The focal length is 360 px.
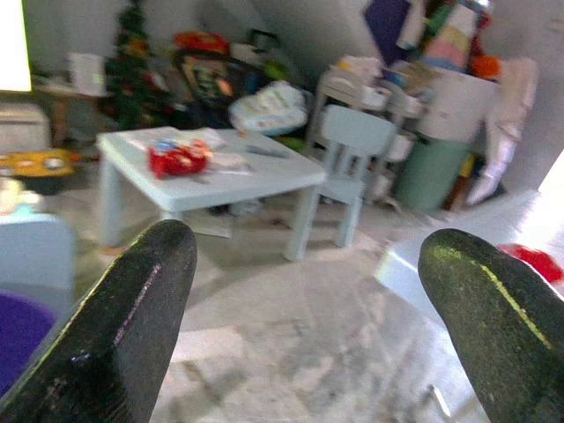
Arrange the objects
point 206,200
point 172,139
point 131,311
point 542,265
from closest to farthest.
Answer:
point 131,311
point 542,265
point 206,200
point 172,139

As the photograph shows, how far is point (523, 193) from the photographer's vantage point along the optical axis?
0.85 metres

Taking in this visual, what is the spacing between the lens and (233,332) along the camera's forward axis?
3.803 ft

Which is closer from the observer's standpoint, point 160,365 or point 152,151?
point 160,365

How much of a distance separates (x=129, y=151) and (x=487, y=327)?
123.3 centimetres

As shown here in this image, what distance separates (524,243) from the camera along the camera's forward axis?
580mm

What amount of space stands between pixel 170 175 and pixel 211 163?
0.593 feet

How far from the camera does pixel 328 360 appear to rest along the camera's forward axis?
3.769ft

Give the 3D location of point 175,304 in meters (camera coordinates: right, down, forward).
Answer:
(-0.025, 0.022, 0.082)

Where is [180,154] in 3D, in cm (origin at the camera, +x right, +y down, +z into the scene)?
(-30.7, -16.0, 104.4)

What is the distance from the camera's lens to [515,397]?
0.06m

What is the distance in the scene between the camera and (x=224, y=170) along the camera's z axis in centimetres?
119.0

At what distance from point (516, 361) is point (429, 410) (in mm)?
1224

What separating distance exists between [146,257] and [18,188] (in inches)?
53.03

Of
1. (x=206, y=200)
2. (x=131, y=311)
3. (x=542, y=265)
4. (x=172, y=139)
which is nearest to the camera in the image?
(x=131, y=311)

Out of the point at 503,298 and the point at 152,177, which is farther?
the point at 152,177

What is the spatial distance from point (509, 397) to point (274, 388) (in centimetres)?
107.1

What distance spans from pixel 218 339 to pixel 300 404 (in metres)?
0.31

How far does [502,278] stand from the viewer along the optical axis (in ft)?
0.23

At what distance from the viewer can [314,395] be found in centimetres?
103.1

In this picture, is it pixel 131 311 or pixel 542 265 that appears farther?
pixel 542 265

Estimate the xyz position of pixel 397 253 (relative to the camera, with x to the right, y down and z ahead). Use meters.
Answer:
(0.135, 0.053, 0.434)

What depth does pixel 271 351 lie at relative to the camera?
3.701 feet
